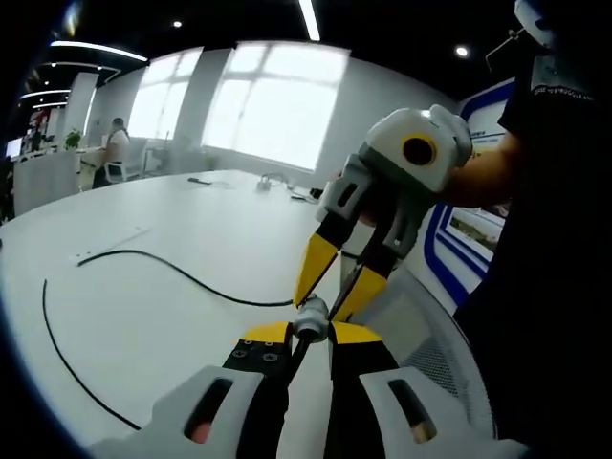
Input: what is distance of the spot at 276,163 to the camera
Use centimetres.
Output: around 245.5cm
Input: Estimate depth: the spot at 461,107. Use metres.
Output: around 1.654m
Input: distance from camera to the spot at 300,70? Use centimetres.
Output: around 202.4cm
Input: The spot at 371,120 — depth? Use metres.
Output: around 2.047m
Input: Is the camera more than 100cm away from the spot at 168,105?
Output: yes
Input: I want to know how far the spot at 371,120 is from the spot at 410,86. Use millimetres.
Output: around 757mm
